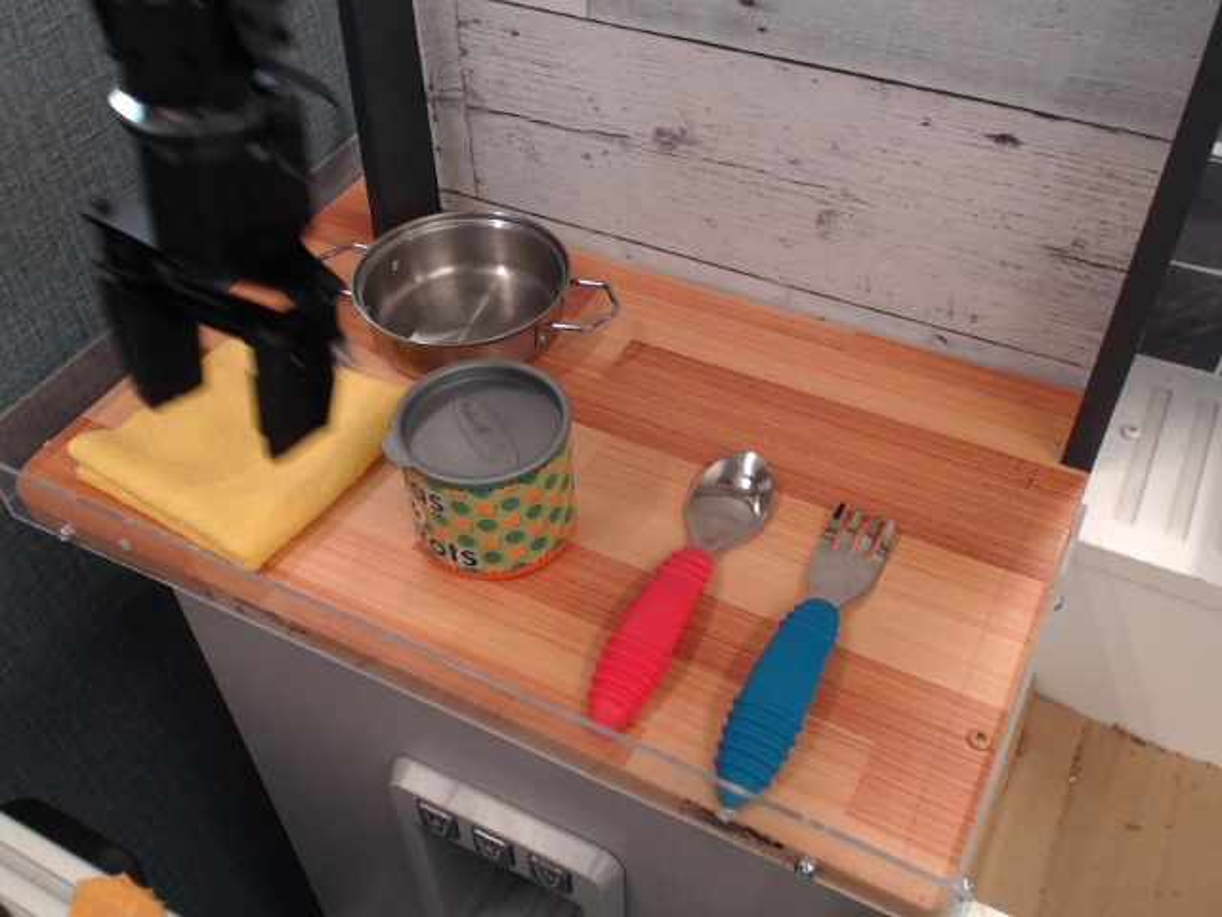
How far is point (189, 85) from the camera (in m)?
0.324
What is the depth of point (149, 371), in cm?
39.6
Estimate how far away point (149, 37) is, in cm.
31.7
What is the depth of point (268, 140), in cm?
35.3
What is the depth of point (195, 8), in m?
0.312
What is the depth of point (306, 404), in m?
0.384
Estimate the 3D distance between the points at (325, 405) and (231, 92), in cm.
10.5
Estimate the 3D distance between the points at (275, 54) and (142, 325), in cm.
10.3
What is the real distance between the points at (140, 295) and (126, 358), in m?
0.027
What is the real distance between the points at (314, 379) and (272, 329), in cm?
3.5
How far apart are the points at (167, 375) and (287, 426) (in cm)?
6.3
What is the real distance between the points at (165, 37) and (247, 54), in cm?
2.2
